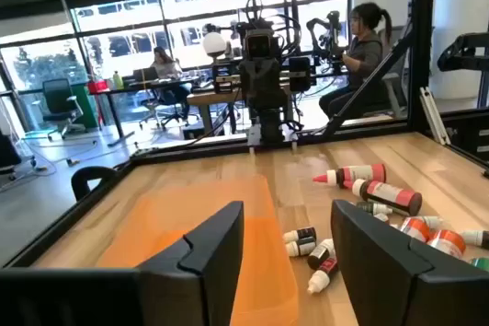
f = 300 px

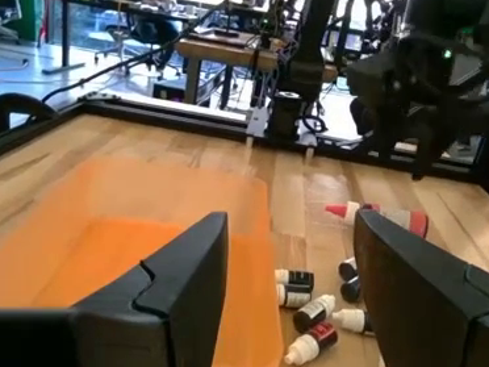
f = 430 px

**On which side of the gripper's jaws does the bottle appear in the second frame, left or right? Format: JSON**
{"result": "right"}

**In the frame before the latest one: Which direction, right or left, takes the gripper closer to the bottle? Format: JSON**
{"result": "right"}

